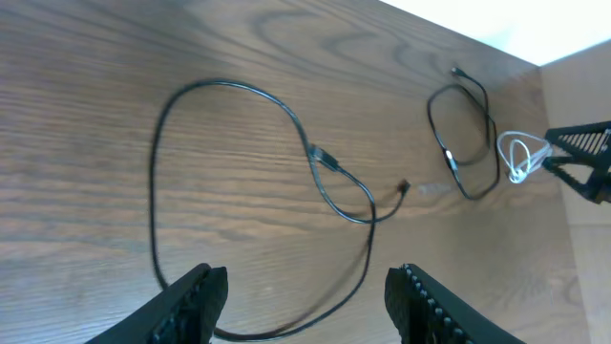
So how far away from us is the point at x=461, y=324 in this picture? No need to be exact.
That's 6 cm.

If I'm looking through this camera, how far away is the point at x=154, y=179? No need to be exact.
Its depth is about 28 cm.

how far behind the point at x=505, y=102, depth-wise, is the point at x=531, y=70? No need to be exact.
The gap is 11 cm.

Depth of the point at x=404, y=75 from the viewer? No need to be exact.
Somewhere near 50 cm.

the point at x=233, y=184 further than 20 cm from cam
Yes

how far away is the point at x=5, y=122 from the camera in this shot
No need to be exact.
23 cm, roughly.

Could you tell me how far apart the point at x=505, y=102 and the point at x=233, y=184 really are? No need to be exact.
Around 65 cm.

